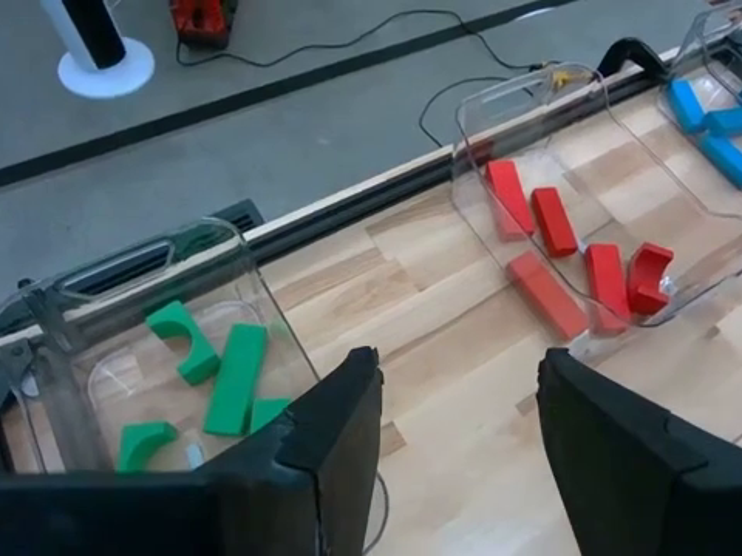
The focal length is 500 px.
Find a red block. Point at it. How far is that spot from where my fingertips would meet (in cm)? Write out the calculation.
Where the fingertips would meet: at (461, 370), depth ≈ 11.0 cm
Red block: at (532, 278), depth ≈ 47.0 cm
Forward = object depth - fingertip depth = 47.0 - 11.0 = 36.0 cm
Right of the fingertips ≈ 10.0 cm
Down from the fingertips ≈ -2.3 cm
Straight-line distance = √(forward² + right² + down²) = √(36.0² + 10.0² + (-2.3)²) = 37.4 cm
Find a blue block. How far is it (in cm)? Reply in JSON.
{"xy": [725, 156], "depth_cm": 57.5}
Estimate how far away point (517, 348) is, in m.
0.455
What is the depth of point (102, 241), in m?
1.396
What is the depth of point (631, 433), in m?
0.068
